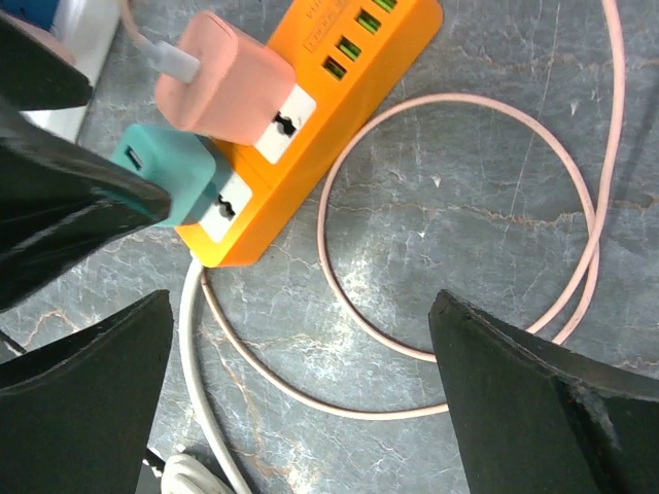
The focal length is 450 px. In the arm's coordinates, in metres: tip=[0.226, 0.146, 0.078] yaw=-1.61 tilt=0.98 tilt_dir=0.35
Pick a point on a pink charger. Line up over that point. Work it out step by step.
Pink charger: at (221, 107)
Spot straight below the gripper: (376, 282)
Offset right in the image: about -0.036 m
Offset up in the image: about 0.071 m
Image right, in the arm's axes = (cos(yaw), sin(yaw)) = (cos(-1.61), sin(-1.61)) = (-0.039, -0.999)
Image up, in the arm's axes = (-sin(yaw), cos(yaw)) = (0.999, -0.039)
Move = offset right * image right + offset up * image up = -0.036 * (-0.039, -0.999) + 0.071 * (0.999, -0.039) = (0.072, 0.033) m
Goal = tip + move = (0.226, 0.146) + (0.072, 0.033) = (0.298, 0.179) m
Length of the move = sqrt(0.072^2 + 0.033^2) = 0.079 m
Lined up before the move (within 0.02 m)? 0.079 >= 0.02, so no
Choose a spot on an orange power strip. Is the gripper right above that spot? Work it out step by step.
Orange power strip: at (351, 43)
Spot straight below the gripper: (376, 282)
Offset right in the image: about 0.003 m
Offset up in the image: about 0.099 m
Image right, in the arm's axes = (cos(yaw), sin(yaw)) = (cos(-1.61), sin(-1.61)) = (-0.039, -0.999)
Image up, in the arm's axes = (-sin(yaw), cos(yaw)) = (0.999, -0.039)
Move = offset right * image right + offset up * image up = 0.003 * (-0.039, -0.999) + 0.099 * (0.999, -0.039) = (0.099, -0.007) m
Goal = tip + move = (0.226, 0.146) + (0.099, -0.007) = (0.325, 0.139) m
Length of the move = sqrt(0.099^2 + (-0.007)^2) = 0.099 m
Lined up (within 0.02 m)? 0.099 >= 0.02, so no
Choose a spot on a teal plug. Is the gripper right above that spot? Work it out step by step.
Teal plug: at (172, 156)
Spot straight below the gripper: (376, 282)
Offset right in the image: about -0.063 m
Offset up in the image: about 0.055 m
Image right, in the arm's axes = (cos(yaw), sin(yaw)) = (cos(-1.61), sin(-1.61)) = (-0.039, -0.999)
Image up, in the arm's axes = (-sin(yaw), cos(yaw)) = (0.999, -0.039)
Move = offset right * image right + offset up * image up = -0.063 * (-0.039, -0.999) + 0.055 * (0.999, -0.039) = (0.057, 0.061) m
Goal = tip + move = (0.226, 0.146) + (0.057, 0.061) = (0.283, 0.207) m
Length of the move = sqrt(0.057^2 + 0.061^2) = 0.083 m
Lined up (within 0.02 m)? 0.083 >= 0.02, so no
